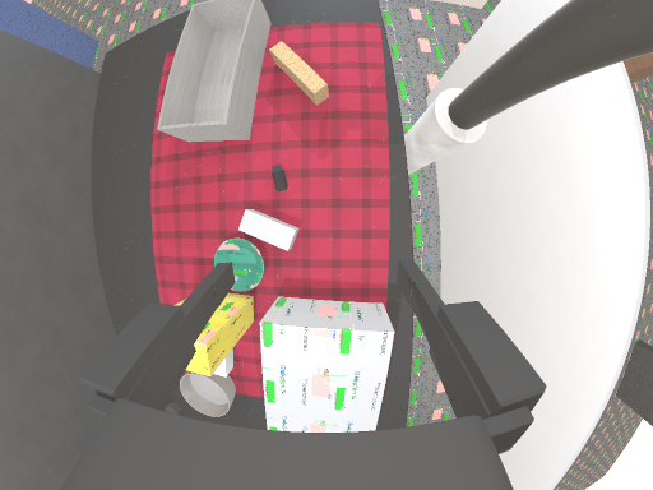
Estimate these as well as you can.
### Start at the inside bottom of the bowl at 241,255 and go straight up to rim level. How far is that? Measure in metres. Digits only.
0.02

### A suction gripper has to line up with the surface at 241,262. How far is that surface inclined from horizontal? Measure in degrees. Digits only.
0

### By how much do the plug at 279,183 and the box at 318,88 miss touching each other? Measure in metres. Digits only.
0.10

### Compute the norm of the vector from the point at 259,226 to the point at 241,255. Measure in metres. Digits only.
0.07

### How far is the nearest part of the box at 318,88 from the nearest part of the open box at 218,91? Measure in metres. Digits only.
0.02

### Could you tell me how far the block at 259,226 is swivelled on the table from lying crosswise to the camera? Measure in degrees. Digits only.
22

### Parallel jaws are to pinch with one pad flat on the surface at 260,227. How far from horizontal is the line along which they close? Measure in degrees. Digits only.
90

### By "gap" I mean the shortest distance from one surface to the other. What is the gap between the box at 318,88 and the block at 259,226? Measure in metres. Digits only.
0.18

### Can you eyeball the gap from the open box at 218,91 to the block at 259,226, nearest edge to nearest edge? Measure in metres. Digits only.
0.11

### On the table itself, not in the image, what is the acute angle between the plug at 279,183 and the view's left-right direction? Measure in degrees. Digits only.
76

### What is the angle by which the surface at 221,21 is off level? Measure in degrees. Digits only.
90

